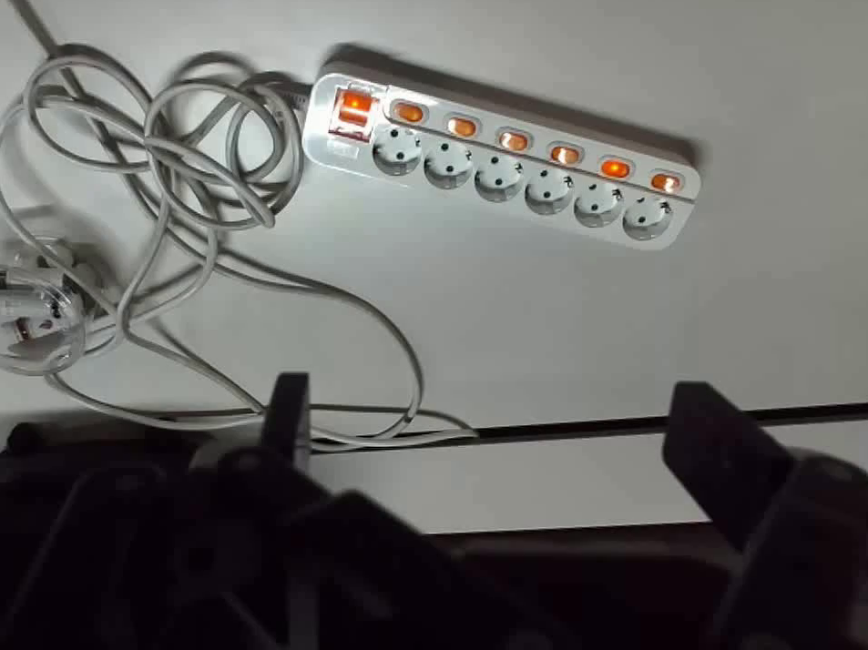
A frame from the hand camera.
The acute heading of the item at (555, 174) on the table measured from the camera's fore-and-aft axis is 70°.
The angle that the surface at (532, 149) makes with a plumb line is 87°.
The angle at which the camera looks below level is 55°.
